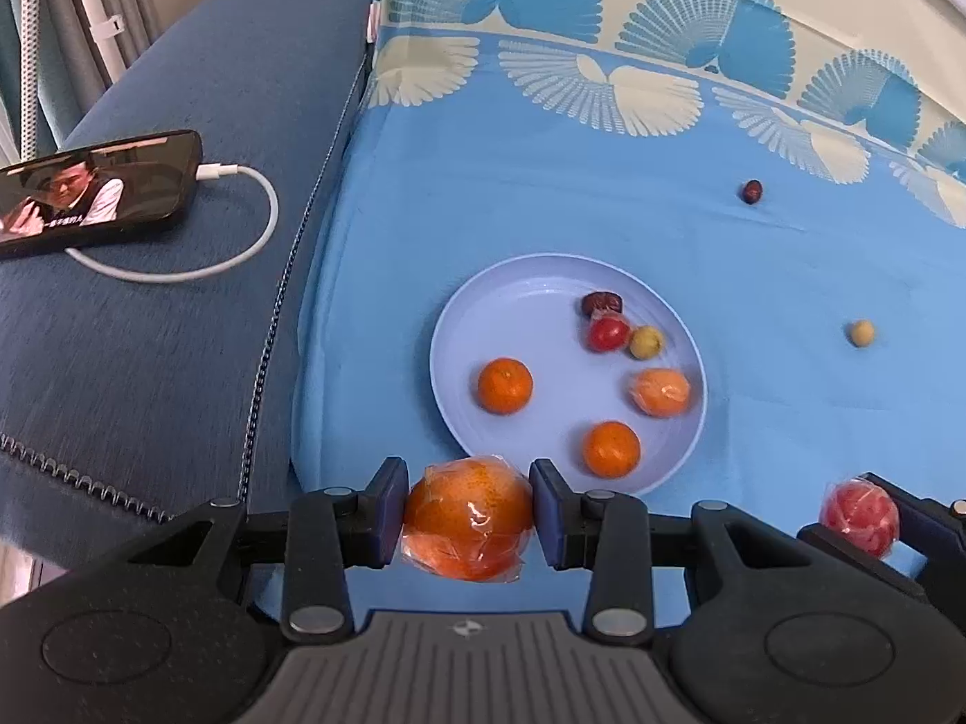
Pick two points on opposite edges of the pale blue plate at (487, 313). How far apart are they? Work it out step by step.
Physical size: about 19.9 cm
Edge pixels: (436, 325), (704, 413)
Apparent size = sqrt((704 - 436)^2 + (413 - 325)^2) = 282 px
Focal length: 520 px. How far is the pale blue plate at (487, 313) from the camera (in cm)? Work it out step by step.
Distance = focal length * physical size / apparent size = 520 * 19.9 / 282 = 36.7 cm
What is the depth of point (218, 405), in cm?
24.8
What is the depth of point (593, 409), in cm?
34.9
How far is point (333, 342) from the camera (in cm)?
35.4
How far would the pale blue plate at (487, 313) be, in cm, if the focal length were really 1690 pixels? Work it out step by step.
Distance = focal length * physical size / apparent size = 1690 * 19.9 / 282 = 119.3 cm
